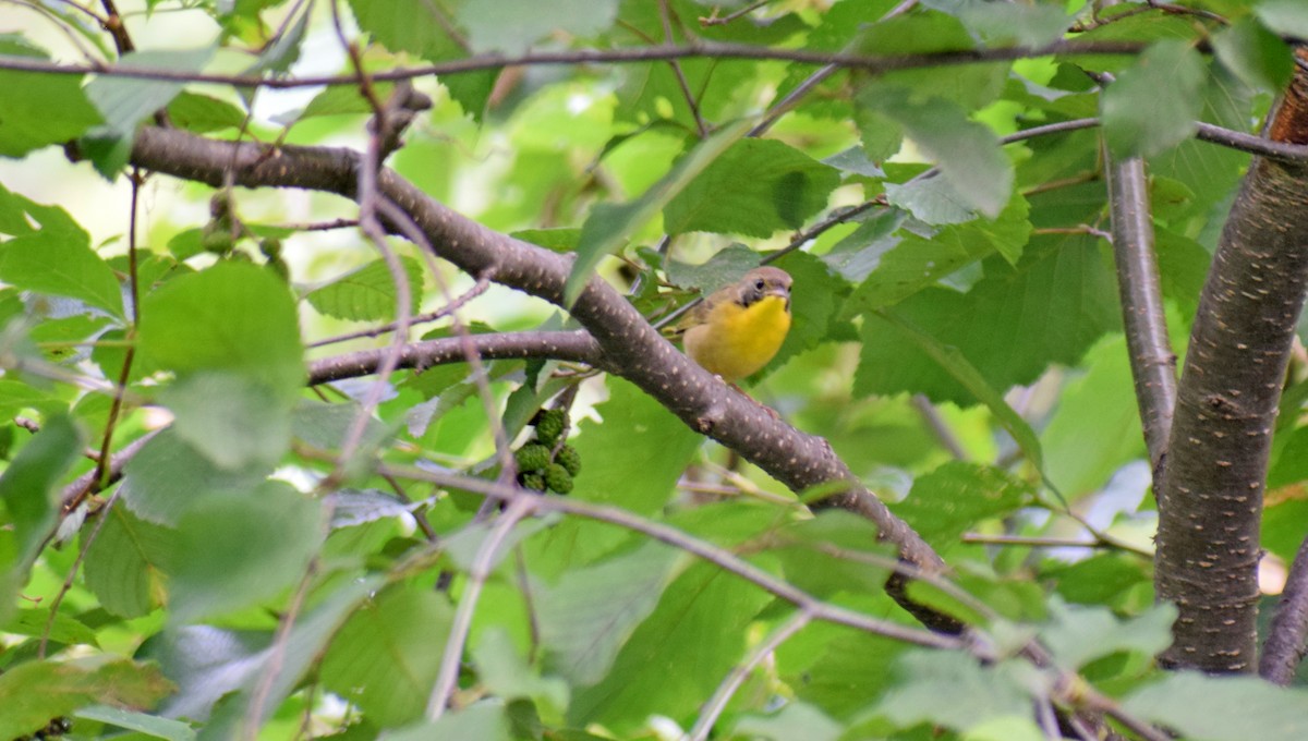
<question>please estimate depth for the thin twig @ column 471, row 603
In cm, please. Roughly is fine. Just the number.</question>
<answer>56</answer>
<question>Next: the brown tree branch @ column 549, row 279 or the dark green leaf @ column 641, row 209, which is closer to the camera?</question>
<answer>dark green leaf</answer>
<question>Estimate the true distance between the thin twig @ column 471, row 603 and the brown tree branch @ column 549, row 279. In cm, please. Roughly is fine. Just the number.</question>
<answer>29</answer>
